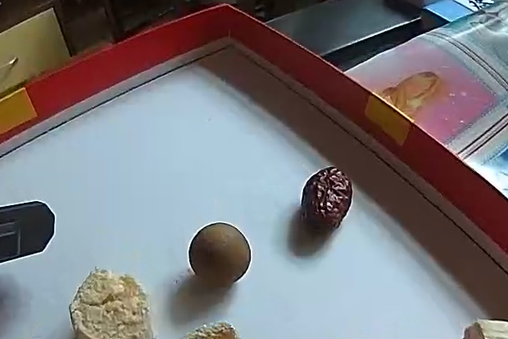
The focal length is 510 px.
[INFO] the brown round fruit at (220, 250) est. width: 0.02 metres
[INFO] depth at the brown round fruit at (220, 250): 0.17 metres
